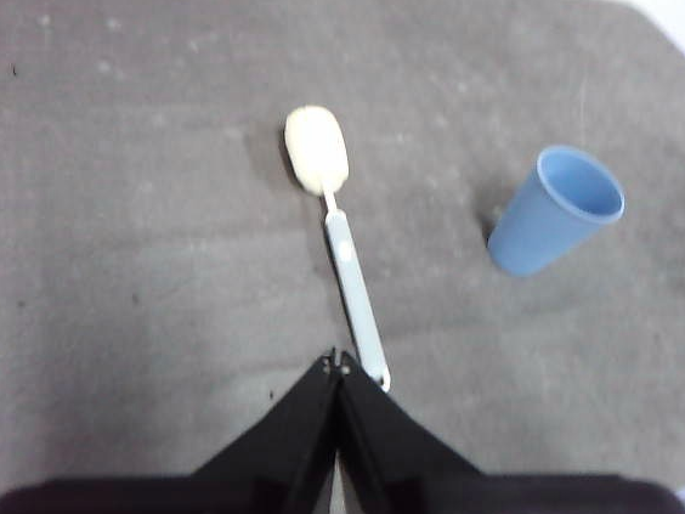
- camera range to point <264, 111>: 562 mm
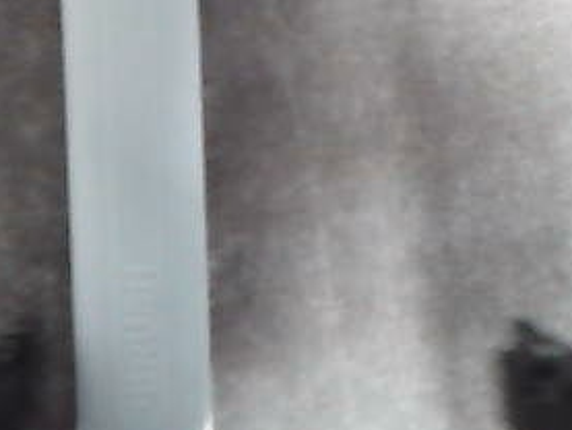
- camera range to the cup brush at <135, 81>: 126 mm
